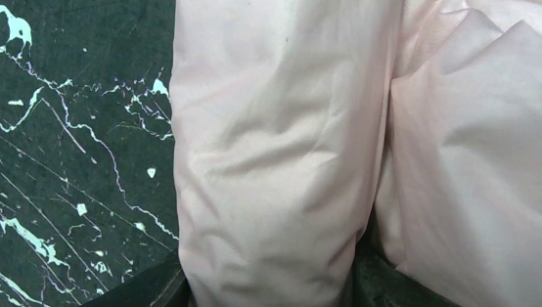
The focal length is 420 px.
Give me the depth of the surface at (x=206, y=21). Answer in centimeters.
9.6 cm
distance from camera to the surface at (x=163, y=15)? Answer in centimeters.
17.7 cm
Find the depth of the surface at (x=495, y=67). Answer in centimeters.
10.4 cm
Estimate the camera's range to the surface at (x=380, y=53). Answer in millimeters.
96 mm
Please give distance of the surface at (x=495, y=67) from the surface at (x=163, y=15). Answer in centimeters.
12.8 cm
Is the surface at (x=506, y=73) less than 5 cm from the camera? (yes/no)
no
